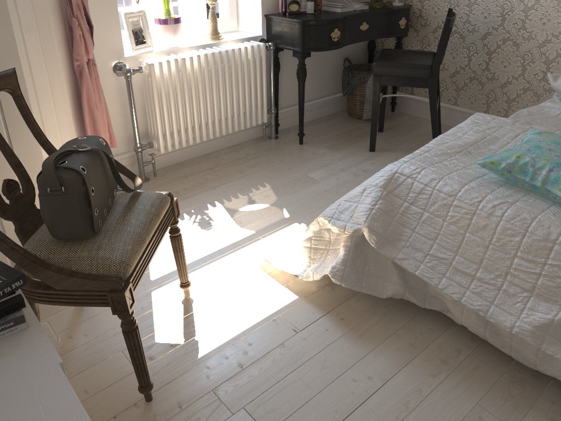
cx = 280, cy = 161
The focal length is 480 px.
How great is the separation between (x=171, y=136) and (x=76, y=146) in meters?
1.41

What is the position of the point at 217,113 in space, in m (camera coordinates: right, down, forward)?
(-0.38, -0.29, 2.91)

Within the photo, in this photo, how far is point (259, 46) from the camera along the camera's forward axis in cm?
297

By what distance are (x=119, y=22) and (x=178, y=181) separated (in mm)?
918

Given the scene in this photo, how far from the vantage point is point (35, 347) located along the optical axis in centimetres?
106

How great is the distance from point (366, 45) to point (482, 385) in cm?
290

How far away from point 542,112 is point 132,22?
216 cm

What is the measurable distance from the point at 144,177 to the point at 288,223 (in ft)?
3.11

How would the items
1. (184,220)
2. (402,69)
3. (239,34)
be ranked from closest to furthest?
(184,220) → (402,69) → (239,34)

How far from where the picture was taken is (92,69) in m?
2.10

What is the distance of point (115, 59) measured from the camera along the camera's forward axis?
8.43 feet

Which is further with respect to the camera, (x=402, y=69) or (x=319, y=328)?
(x=402, y=69)

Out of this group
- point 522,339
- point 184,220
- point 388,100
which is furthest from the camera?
point 388,100

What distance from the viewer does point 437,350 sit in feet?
5.31

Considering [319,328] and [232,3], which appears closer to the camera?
[319,328]

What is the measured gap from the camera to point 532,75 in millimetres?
3034

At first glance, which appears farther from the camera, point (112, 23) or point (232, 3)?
point (232, 3)

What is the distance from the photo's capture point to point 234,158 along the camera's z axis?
121 inches

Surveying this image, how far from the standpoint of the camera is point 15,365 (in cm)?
101

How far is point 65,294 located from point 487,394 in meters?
1.26

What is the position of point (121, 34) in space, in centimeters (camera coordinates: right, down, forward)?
(-92, -74, 280)

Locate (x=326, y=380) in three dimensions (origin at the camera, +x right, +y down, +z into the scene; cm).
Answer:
(14, 68, 151)

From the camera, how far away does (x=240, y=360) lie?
1.58m
